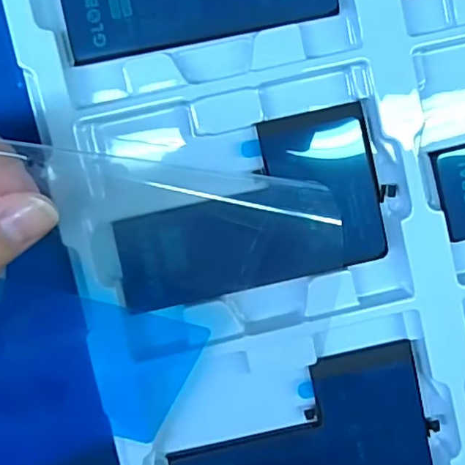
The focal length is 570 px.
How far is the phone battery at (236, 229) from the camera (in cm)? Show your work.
Endpoints: (115, 245), (378, 181)
Actual size ≈ 11.1 cm
Size in the image = √((378 − 115)² + (245 − 181)²) = 271 px
Distance from the camera = focal length × actual size / size in the image = 570 × 11.1 / 271 = 23.3 cm
